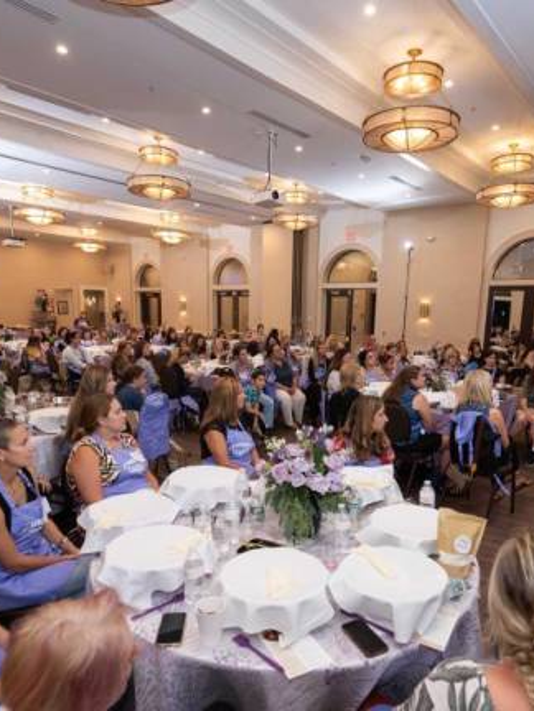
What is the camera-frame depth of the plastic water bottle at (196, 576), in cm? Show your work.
Edge pixels: (199, 539), (192, 605)
Physical size across the line of sight ~ 23.8 cm
Size in pixels = sqrt((199 - 192)**2 + (605 - 539)**2) = 66 px
Focal length ~ 440 px
Depth = focal length * physical size / size in pixels = 440 * 23.8 / 66 = 158.7 cm
